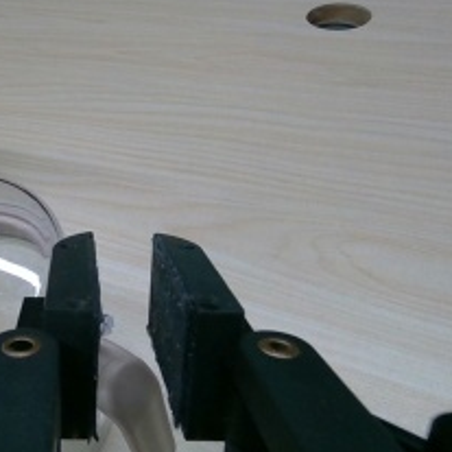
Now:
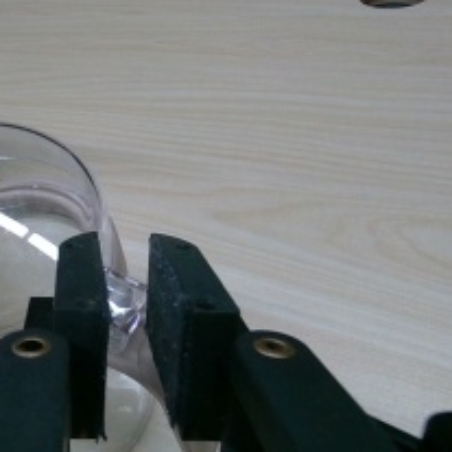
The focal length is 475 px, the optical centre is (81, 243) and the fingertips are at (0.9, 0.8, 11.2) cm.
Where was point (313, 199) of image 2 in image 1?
[262, 215]
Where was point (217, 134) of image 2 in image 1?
[174, 148]
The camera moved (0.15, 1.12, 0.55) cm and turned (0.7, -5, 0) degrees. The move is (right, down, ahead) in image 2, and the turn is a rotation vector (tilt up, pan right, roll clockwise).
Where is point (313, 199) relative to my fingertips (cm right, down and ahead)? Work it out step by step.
In image 1: (262, 215)
Lens distortion: small
Without the rotation = (262, 215) rotated by (-0.7, 5, 0) degrees = (311, 220)
Shift in y = 220 - 199 = 21 px
Pixels from centre = 220 - 243 = -23 px
Depth = (focal length · move down - pixels from centre · move ahead) / shift = (475 · 1.12 - (-23) · 0.55) / 21 = (532 - (-12.65)) / 21 = 544.65 / 21 = 25.9 cm
Right of the camera = (x - centre x) · depth / focal length = (313 - 81) · 25.9 / 475 = 12.7 cm
Down from the camera = (y - centre y) · depth / focal length = (199 - 243) · 25.9 / 475 = -2.4 cm
From the fingertips = (right, down, depth) - fingertips = (12.7, -2.4, 25.9) - (0.9, 0.8, 11.2) = (11.8, -3.2, 14.7) cm
Between the fingers? no
